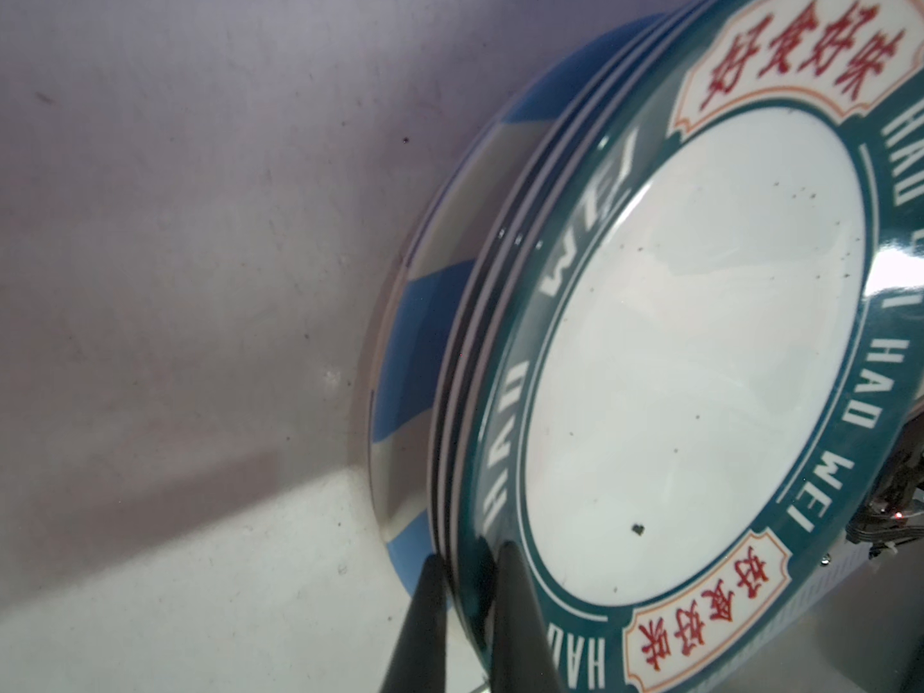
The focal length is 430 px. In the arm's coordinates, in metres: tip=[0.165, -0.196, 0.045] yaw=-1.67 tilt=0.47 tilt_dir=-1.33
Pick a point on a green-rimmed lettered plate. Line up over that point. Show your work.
Green-rimmed lettered plate: pixel (693, 332)
Going straight down, the gripper lands at: (440, 587)
Error right in the picture: about 0.087 m
Error up in the picture: about 0.040 m
Picture right, in the arm's axes = (cos(yaw), sin(yaw)) = (cos(-1.67), sin(-1.67)) = (-0.099, -0.995)
Picture up, in the arm's axes = (-sin(yaw), cos(yaw)) = (0.995, -0.099)
Move = error right * picture right + error up * picture up = 0.087 * (-0.099, -0.995) + 0.040 * (0.995, -0.099) = (0.031, -0.091) m
Goal = tip + move = (0.165, -0.196) + (0.031, -0.091) = (0.196, -0.287) m
Length of the move = sqrt(0.031^2 + (-0.091)^2) = 0.096 m
Lined up before moving (within 0.02 m)? 0.096 >= 0.02, so no
